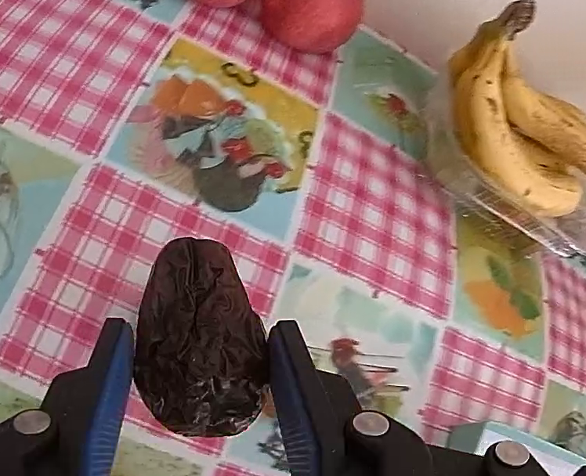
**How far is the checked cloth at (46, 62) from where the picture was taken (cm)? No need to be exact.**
roughly 25 centimeters

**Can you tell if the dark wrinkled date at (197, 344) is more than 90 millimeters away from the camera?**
yes

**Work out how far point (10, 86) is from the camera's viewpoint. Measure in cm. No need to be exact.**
roughly 24 centimeters

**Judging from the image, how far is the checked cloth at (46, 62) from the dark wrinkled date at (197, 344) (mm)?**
roughly 230 millimeters

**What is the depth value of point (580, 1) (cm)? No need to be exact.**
roughly 34 centimeters

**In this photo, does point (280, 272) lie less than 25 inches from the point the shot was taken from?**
yes

